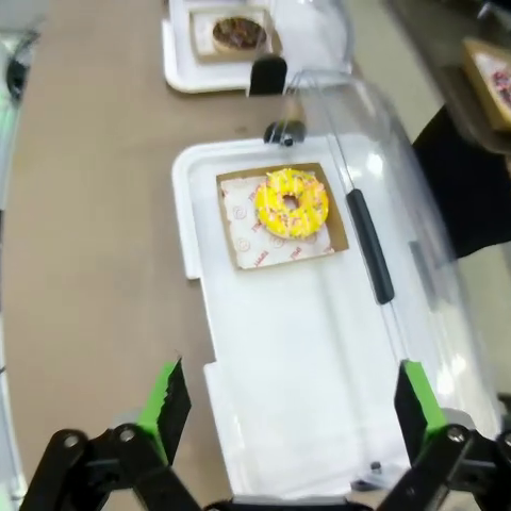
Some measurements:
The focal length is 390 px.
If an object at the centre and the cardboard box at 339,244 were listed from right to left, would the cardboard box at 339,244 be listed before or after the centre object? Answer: Before.
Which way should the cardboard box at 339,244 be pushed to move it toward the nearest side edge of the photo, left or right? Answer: Right.
